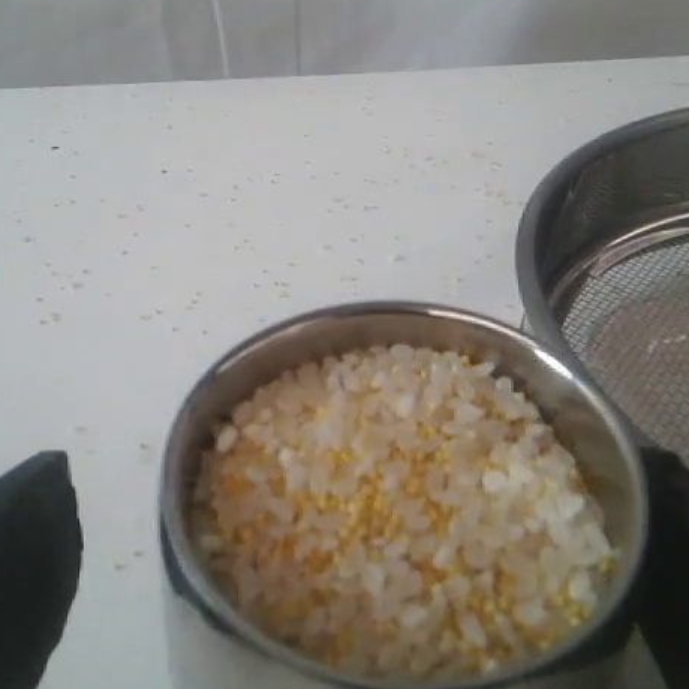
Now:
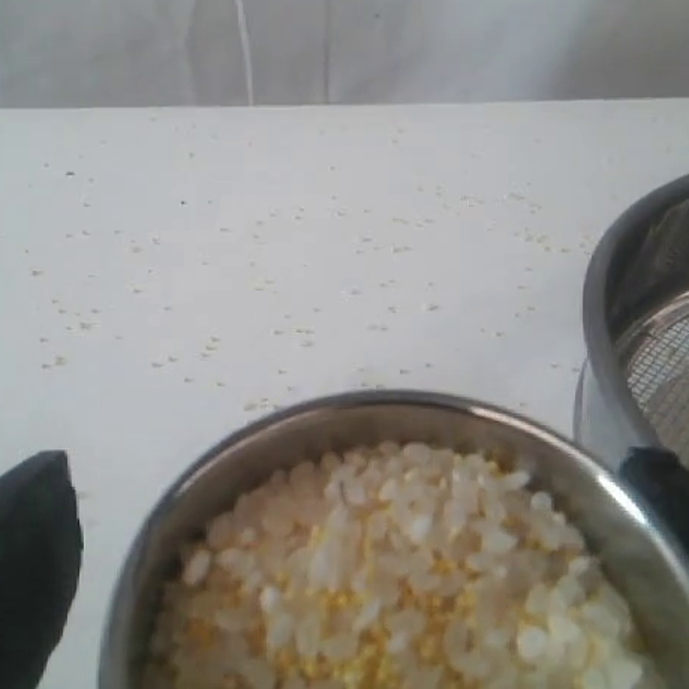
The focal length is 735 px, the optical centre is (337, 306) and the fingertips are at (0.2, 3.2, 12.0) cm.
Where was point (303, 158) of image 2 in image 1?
[278, 125]
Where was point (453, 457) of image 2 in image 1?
[432, 354]
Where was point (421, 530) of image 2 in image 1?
[406, 407]
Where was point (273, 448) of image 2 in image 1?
[283, 350]
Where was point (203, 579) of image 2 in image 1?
[232, 446]
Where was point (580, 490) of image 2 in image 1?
[537, 374]
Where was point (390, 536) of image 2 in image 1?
[380, 412]
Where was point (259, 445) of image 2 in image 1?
[272, 347]
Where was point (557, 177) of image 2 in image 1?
[515, 136]
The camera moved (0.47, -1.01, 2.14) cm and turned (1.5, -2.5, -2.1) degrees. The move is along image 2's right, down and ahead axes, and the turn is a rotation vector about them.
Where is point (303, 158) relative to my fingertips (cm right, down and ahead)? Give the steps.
Same point in image 1: (278, 125)
Lens distortion: small, but the point shifts too little to triangulate reliably
Depth by eye ≈ 35.0 cm
Right of the camera = (x - centre x) × depth / focal length = (303 - 337) × 35.0 / 735 = -1.6 cm
Down from the camera = (y - centre y) × depth / focal length = (158 - 306) × 35.0 / 735 = -7.0 cm
Offset = (right, down, depth) - fingertips = (-1.6, -7.0, 35.0) - (0.2, 3.2, 12.0) = (-1.8, -10.2, 23.0) cm
Between the fingers? no
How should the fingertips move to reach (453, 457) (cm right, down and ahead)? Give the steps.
Same point in image 1: (432, 354)
Lens distortion: small
Without the rotation = (432, 354) rotated by (-1.5, 2.5, 2.1) degrees = (463, 378)
Shift in y = 378 - 457 = -79 px
Pixels from centre = 378 - 306 = 72 px
Depth = (focal length × move down - pixels from centre × move ahead) / shift = (735 × (-1.01) - 72 × 2.14) / (-79) = (-742.35 - 154.08) / (-79) = -896.43 / (-79) = 11.3 cm
Right of the camera = (x - centre x) × depth / focal length = (453 - 337) × 11.3 / 735 = 1.8 cm
Down from the camera = (y - centre y) × depth / focal length = (457 - 306) × 11.3 / 735 = 2.3 cm
Offset = (right, down, depth) - fingertips = (1.8, 2.3, 11.3) - (0.2, 3.2, 12.0) = (1.6, -0.9, -0.7) cm
Between the fingers? maybe
